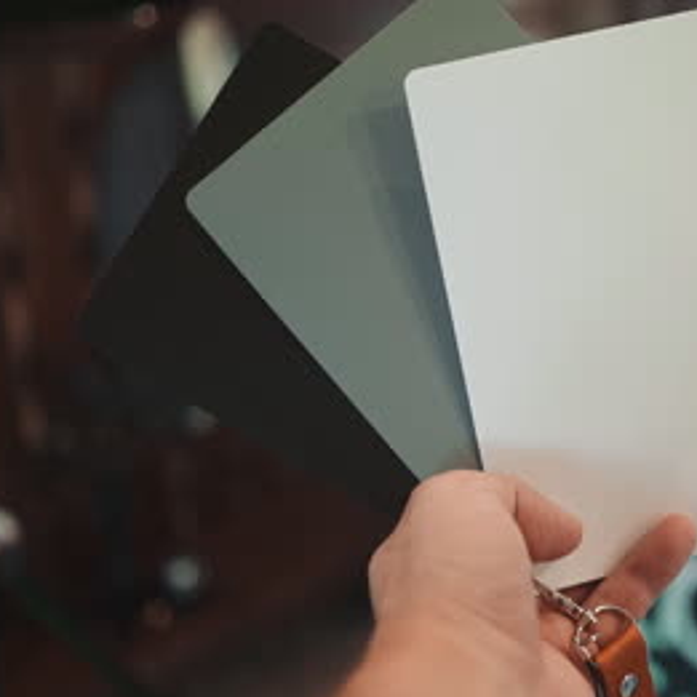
Q: Could you tell me how far apart the black card at (222, 316) and the spot at pixel (239, 263) really are (centimeters)? Leave out the unit.
A: 1.9
Q: Could you estimate how far the black card at (222, 316) is from the camera (centimeters)? Leave out the unit.
A: 40.5
Q: Please tell me the depth of the spot at pixel (498, 546) as seen from the camera. I need it in centimeters. Leave out the unit.
A: 37.7
